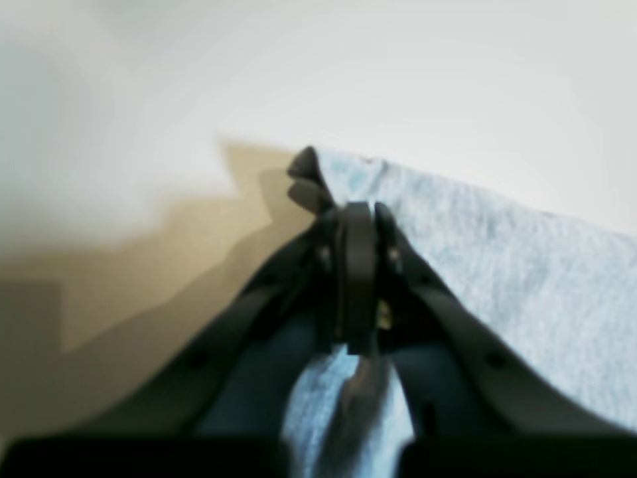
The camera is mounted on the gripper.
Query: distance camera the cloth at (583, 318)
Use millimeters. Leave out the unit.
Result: 141
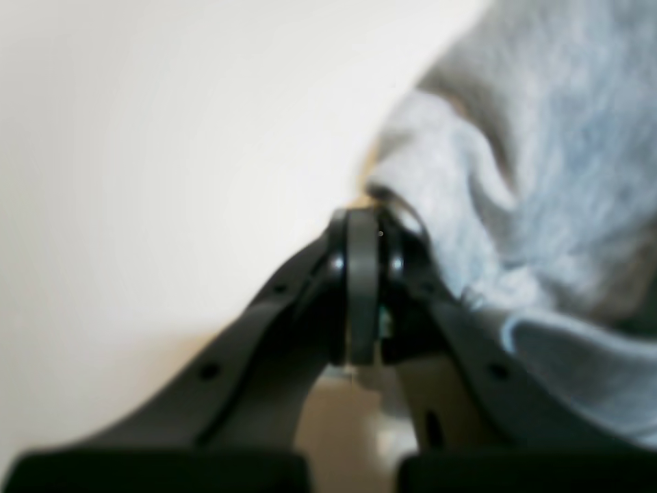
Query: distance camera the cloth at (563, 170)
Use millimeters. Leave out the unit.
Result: 109
